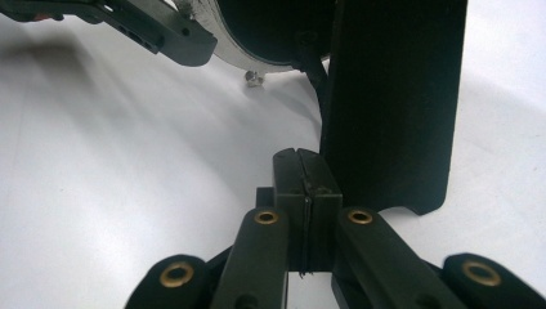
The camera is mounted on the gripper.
Okay, pixel [216, 95] versus pixel [379, 74]: which one's closer to the camera?
=> pixel [379, 74]
Tell me if pixel [57, 192] is nearer to the camera than 6.6 centimetres.
=> no
How far does pixel [99, 16] lie from the point of view of this shot? Say it as you would aloud.
=> ten centimetres
